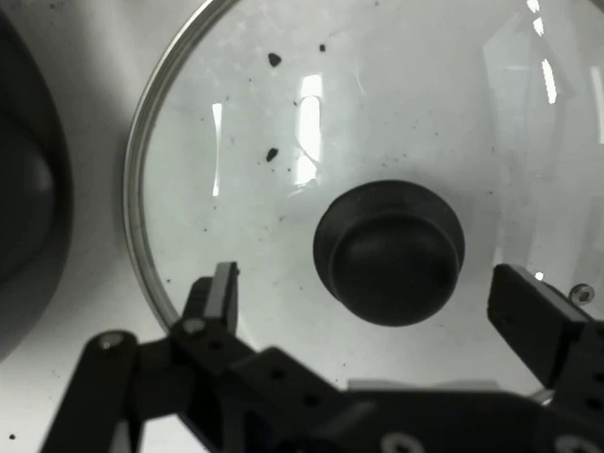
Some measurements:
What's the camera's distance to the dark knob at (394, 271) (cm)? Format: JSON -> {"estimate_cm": 18.6}
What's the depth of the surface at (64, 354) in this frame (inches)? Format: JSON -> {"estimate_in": 10.9}
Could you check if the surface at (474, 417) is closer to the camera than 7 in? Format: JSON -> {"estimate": true}
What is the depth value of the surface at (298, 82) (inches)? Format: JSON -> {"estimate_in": 8.4}
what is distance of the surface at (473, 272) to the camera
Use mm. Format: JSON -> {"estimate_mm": 237}
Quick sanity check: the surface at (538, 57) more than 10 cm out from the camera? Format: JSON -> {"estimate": true}
